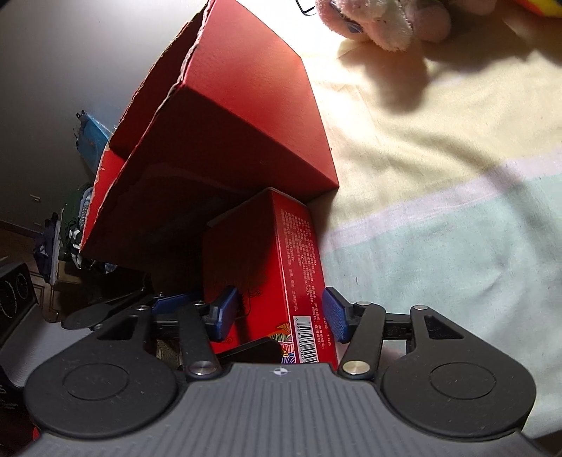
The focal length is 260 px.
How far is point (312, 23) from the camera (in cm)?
27.2
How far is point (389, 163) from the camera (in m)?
0.160
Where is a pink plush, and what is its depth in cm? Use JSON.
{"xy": [382, 21], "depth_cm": 12.7}
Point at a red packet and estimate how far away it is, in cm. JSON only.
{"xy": [266, 266], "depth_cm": 13.8}
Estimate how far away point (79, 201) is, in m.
0.695
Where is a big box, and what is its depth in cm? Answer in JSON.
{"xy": [245, 116], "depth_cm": 12.4}
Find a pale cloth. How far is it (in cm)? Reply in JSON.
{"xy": [438, 210], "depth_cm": 13.1}
